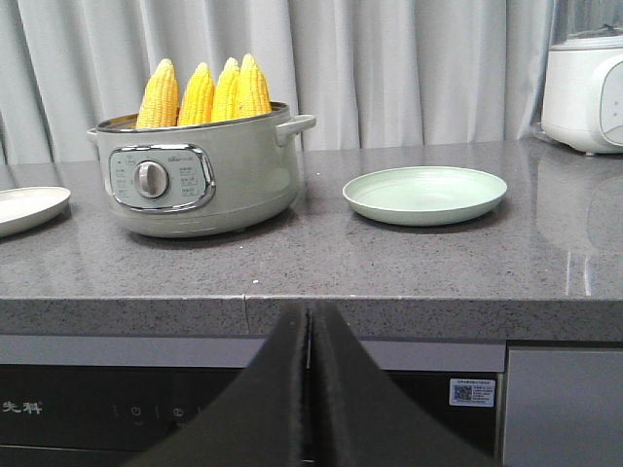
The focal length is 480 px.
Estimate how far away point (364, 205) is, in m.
0.55
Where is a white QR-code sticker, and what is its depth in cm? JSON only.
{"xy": [472, 392], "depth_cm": 44.5}
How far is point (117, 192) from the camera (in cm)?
53.7
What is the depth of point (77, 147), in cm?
111.6
